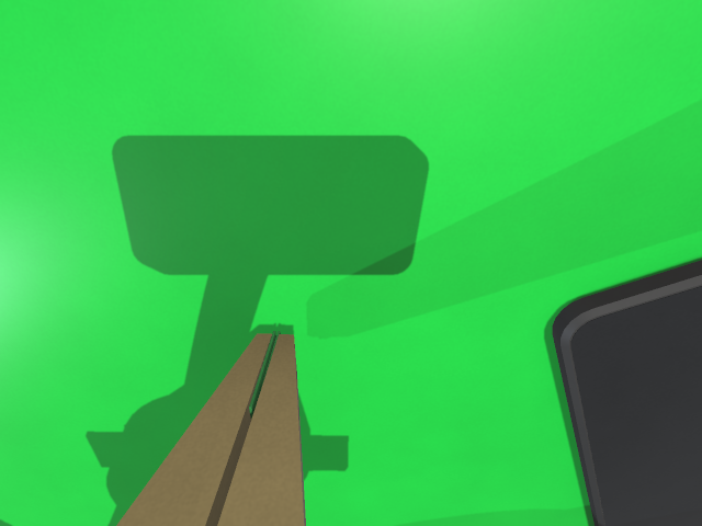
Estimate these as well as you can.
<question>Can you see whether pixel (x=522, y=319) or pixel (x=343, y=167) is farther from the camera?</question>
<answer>pixel (x=522, y=319)</answer>
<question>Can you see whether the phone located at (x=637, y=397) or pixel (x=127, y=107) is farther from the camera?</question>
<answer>the phone located at (x=637, y=397)</answer>
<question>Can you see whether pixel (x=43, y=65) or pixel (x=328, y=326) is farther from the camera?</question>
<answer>pixel (x=328, y=326)</answer>
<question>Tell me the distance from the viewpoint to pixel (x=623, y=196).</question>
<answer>9.1 cm</answer>
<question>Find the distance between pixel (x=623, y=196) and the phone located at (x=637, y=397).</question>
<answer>6.3 cm</answer>
